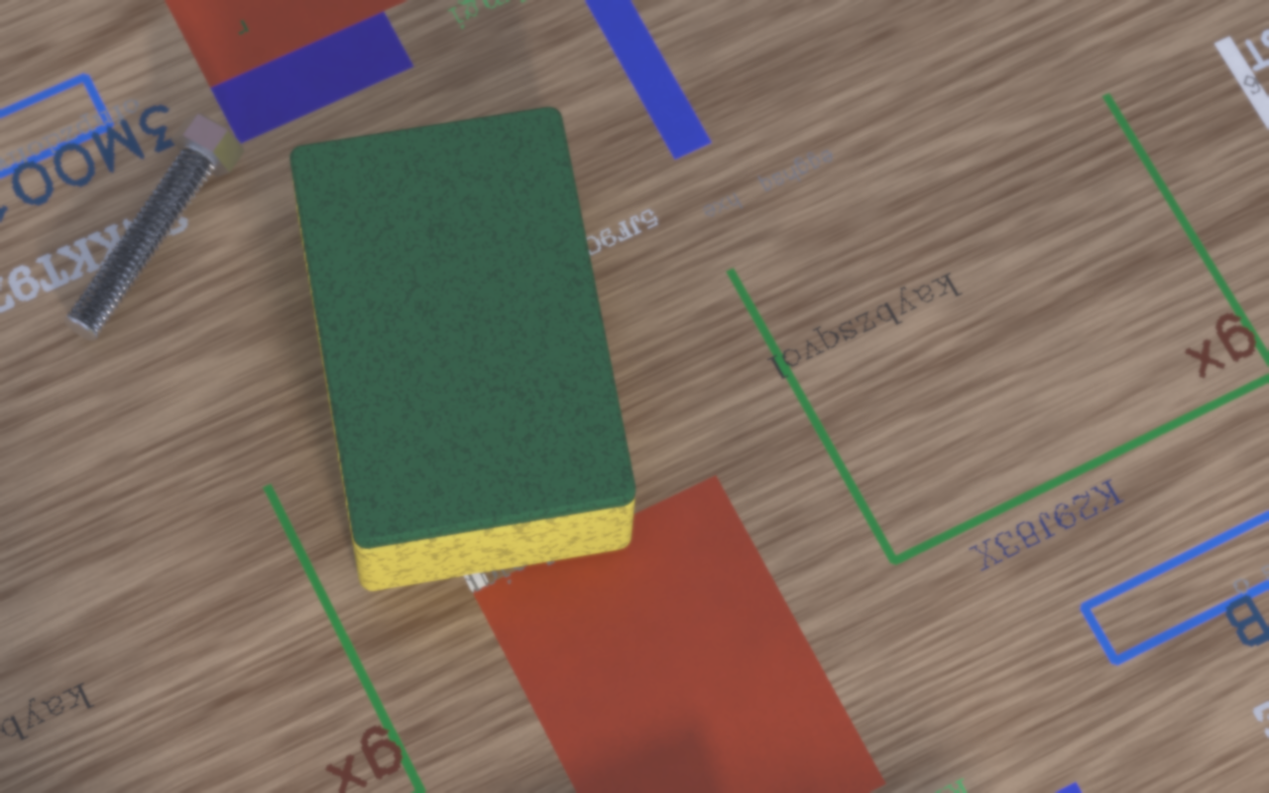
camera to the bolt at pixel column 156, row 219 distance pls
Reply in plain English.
The camera is 882 mm from the bolt at pixel column 156, row 219.
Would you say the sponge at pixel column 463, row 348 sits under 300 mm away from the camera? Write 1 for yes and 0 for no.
0
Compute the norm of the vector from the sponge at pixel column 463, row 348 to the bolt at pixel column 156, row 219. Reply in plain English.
Around 96 mm, point to point.
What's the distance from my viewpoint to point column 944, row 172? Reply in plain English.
908 mm from the camera.
